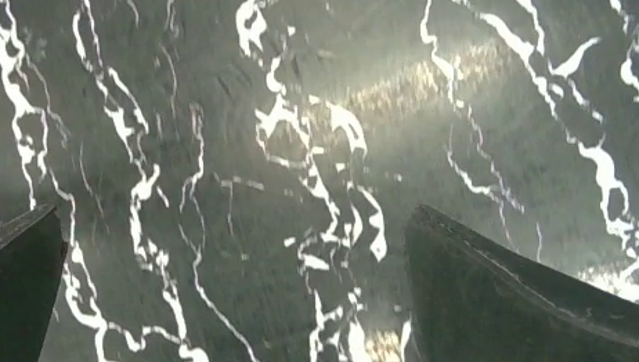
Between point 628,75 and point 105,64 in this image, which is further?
point 105,64

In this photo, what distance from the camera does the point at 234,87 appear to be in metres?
0.32

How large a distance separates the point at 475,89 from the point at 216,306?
0.562 ft

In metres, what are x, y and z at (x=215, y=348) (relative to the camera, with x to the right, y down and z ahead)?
(-0.056, 0.089, 0.320)

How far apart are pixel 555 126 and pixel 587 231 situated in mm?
49

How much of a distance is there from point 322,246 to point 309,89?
81 millimetres

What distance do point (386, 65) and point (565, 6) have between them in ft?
0.28

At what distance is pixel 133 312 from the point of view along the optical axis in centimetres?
32.8

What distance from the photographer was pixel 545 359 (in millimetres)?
88

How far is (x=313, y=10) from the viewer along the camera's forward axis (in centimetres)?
31.0

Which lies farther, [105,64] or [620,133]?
[105,64]

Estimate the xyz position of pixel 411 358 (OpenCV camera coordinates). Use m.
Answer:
(0.043, 0.085, 0.303)

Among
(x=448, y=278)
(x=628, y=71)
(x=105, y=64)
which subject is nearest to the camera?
(x=448, y=278)

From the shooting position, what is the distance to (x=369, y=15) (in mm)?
305

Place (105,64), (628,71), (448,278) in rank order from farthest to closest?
1. (105,64)
2. (628,71)
3. (448,278)

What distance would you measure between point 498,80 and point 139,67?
190mm

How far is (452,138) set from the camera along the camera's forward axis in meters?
0.30

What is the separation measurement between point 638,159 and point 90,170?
276mm

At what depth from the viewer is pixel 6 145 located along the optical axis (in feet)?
1.12

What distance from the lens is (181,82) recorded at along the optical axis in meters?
0.32

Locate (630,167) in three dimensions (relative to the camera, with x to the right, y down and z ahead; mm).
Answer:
(137, -7, 286)

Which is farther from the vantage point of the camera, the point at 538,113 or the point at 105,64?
the point at 105,64

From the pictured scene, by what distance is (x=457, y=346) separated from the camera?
0.12m
